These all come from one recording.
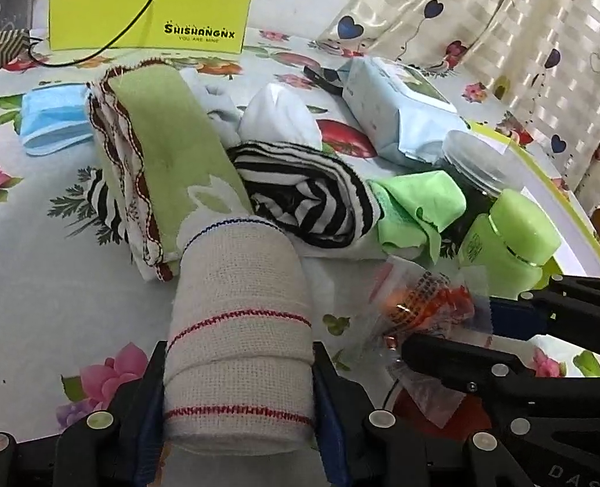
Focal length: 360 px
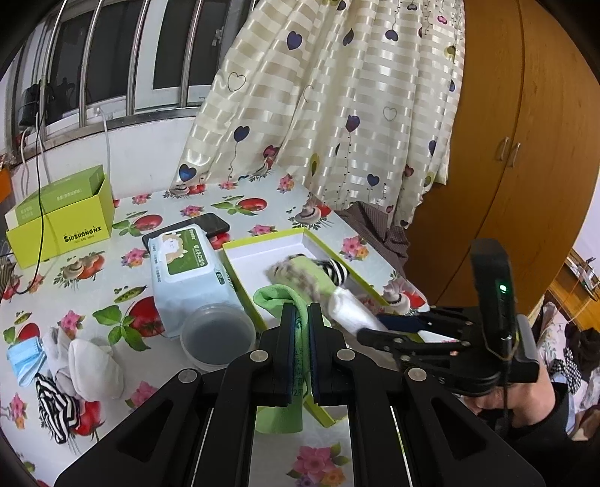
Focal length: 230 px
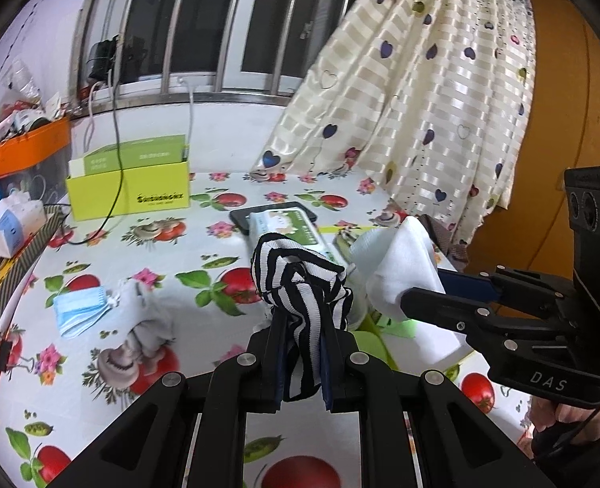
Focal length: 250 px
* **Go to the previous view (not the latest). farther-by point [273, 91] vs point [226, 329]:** 24.9cm
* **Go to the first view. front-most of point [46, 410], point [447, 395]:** Point [46, 410]
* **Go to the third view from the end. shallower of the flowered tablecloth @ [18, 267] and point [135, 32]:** The flowered tablecloth @ [18, 267]
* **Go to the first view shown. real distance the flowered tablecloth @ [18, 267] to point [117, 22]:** 38.5cm
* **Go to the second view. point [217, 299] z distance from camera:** 23.4cm
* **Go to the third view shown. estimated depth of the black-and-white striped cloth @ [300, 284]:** 10.1cm
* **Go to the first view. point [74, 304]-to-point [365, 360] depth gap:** 2.5cm
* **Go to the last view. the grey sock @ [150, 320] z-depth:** 19.5cm
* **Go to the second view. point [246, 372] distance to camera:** 7.0cm
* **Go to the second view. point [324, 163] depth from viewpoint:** 64.1cm
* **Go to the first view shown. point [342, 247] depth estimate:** 17.5cm
